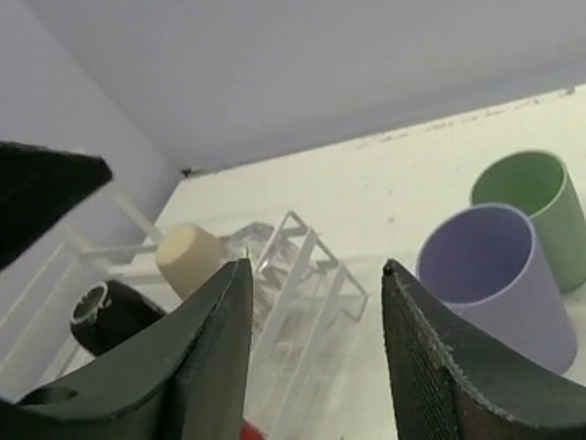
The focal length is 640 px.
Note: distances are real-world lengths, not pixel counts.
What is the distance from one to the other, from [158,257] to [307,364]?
180mm

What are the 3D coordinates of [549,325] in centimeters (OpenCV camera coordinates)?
(17.6, 7.2, 43.5)

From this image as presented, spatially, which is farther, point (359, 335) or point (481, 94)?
point (481, 94)

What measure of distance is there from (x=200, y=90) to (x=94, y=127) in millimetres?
191

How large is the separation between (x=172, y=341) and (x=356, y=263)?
0.605m

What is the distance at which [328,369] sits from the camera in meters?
0.618

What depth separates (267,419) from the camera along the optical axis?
0.624 meters

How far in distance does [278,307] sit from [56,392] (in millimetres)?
479

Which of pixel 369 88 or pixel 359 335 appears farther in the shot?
pixel 369 88

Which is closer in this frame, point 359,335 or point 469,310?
point 469,310

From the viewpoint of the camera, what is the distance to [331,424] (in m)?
0.573

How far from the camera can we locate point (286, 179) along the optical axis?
0.898 m

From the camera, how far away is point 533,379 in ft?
0.264

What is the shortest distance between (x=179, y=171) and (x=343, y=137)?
351mm

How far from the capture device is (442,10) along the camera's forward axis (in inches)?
27.63

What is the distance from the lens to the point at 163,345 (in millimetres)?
95

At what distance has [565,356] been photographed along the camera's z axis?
464 mm

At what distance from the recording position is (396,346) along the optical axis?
0.122 metres

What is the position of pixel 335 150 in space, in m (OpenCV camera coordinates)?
(0.058, -0.096, 0.870)

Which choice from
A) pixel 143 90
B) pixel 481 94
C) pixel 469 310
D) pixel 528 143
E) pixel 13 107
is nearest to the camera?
pixel 469 310

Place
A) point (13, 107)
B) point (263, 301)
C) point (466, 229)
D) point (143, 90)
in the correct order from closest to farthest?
point (466, 229) < point (263, 301) < point (13, 107) < point (143, 90)

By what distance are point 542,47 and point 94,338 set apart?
56.3cm

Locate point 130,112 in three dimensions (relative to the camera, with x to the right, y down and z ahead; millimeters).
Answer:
(-267, -177, 1053)
